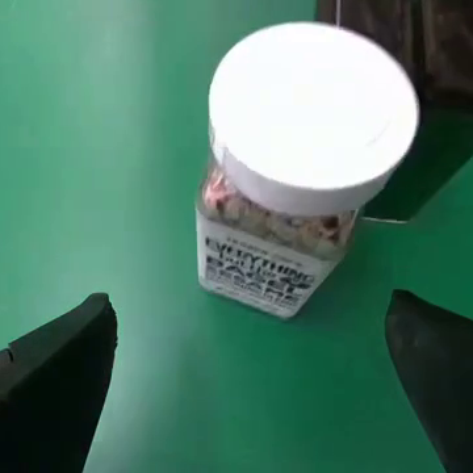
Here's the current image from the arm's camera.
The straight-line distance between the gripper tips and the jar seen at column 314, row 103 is two inches.
